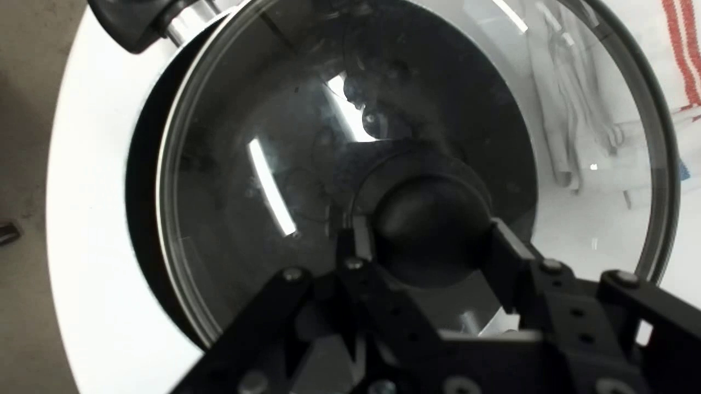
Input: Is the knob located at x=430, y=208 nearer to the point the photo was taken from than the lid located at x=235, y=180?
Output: yes
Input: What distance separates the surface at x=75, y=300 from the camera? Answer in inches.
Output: 13.7 inches
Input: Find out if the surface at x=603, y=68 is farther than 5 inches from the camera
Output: yes
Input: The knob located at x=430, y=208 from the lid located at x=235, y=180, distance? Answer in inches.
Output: 4.1 inches
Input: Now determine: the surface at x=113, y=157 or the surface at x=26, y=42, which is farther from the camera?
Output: the surface at x=26, y=42
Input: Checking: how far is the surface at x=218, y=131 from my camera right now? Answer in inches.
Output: 7.9 inches
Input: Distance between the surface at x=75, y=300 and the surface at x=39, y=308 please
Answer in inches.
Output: 39.0 inches
